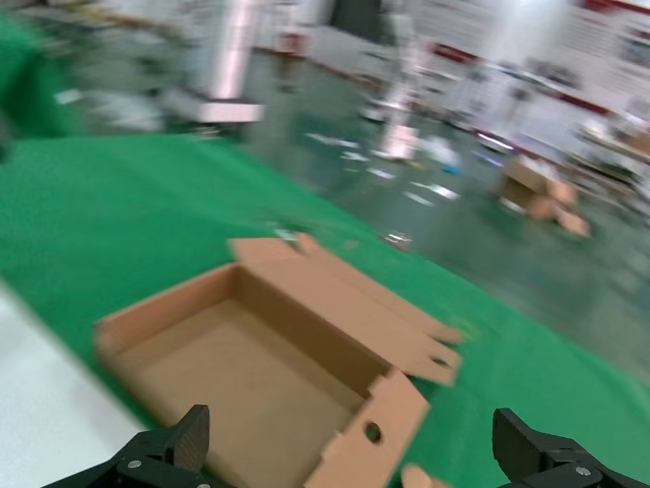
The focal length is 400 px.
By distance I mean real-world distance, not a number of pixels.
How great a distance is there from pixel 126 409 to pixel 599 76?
5926 mm

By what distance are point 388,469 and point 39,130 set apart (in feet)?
4.815

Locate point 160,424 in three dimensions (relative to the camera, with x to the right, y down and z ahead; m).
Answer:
(-0.141, 0.151, 0.335)

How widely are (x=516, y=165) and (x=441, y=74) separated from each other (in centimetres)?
234.5

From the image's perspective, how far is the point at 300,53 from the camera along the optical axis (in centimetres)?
597.0

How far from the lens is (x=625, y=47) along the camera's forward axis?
4.498 metres

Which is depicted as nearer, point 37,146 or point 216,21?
point 37,146

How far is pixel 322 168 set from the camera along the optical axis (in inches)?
126.97

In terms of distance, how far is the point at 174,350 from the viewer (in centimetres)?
40.9

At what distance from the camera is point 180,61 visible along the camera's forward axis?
450.3 centimetres

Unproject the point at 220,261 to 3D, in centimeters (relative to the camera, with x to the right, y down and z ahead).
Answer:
(-15.1, 2.1, 56.4)

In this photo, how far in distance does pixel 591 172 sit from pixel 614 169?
235mm

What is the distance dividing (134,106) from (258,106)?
0.953m

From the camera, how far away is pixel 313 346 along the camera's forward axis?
45.9 cm

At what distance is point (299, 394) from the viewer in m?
0.417

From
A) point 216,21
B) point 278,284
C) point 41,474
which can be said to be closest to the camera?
point 41,474

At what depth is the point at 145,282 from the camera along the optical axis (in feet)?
1.569

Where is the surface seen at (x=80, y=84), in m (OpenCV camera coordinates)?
(-1.925, -1.263, 3.074)

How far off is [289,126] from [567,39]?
364.1 centimetres

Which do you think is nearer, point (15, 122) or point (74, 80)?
point (15, 122)

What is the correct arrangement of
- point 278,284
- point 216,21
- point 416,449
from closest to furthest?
point 416,449, point 278,284, point 216,21

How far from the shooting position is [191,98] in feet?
9.618
